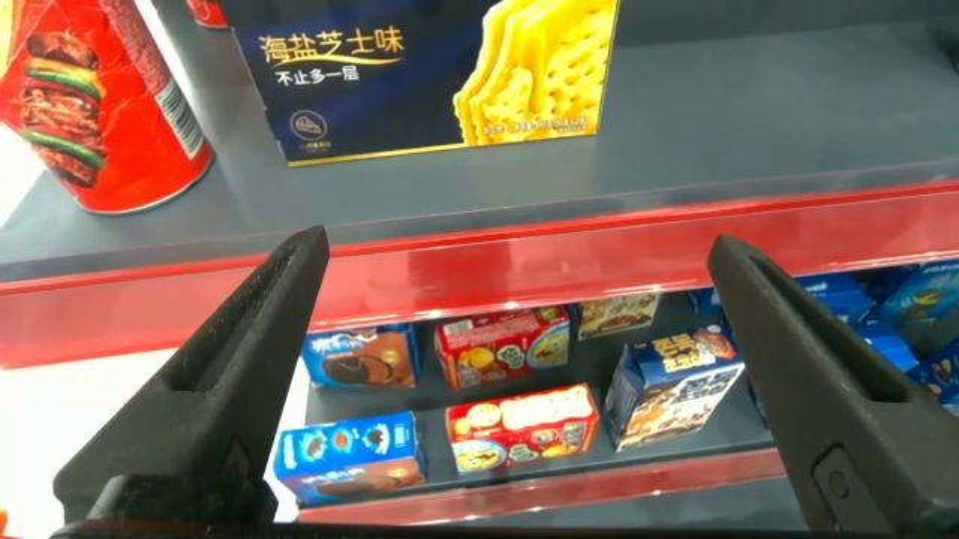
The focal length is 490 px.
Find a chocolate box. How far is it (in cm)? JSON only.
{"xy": [517, 428], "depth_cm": 46.1}
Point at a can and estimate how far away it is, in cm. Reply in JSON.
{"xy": [95, 105], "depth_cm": 18.4}
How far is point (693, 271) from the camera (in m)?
0.226
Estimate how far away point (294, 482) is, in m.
0.455
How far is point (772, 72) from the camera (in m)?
0.280
